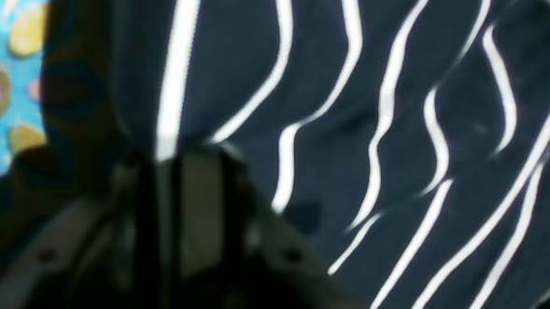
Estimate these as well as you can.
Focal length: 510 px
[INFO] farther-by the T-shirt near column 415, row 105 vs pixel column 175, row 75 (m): 0.07
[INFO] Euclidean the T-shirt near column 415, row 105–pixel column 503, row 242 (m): 0.09
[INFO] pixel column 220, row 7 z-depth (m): 0.13
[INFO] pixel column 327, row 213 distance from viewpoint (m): 0.17
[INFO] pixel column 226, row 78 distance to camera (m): 0.13
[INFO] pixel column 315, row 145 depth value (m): 0.17
